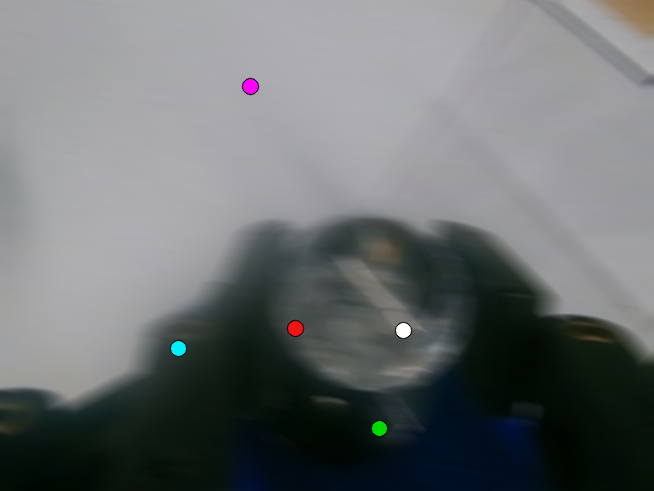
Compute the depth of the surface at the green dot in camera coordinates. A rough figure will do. About 4 inches.
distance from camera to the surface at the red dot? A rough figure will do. About 3 inches.
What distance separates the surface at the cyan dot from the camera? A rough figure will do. About 3 inches.
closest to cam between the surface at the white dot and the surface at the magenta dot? The surface at the white dot.
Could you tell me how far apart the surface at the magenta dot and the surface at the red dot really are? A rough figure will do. About 6 inches.
